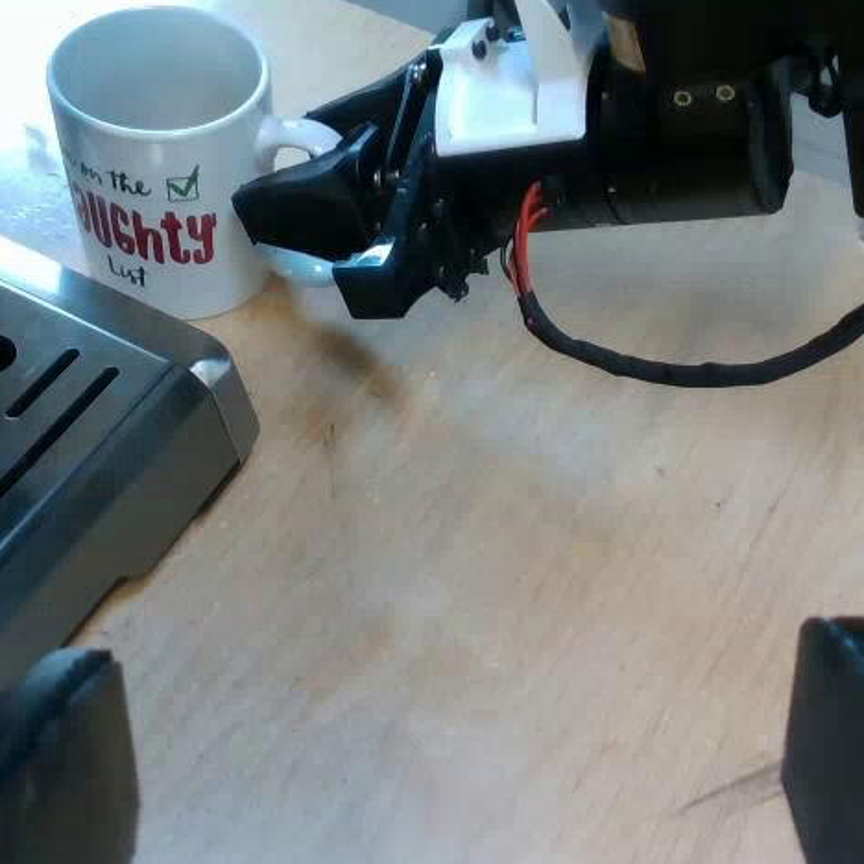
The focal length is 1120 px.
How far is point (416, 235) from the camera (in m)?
0.349
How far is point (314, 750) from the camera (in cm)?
35.9
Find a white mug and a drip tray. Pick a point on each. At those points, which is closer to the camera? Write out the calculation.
White mug: pixel (157, 89), depth ≈ 45.2 cm
Drip tray: pixel (26, 429), depth ≈ 35.3 cm
Compare the depths: 35.3 < 45.2
Closer: drip tray
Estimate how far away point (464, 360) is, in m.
0.466
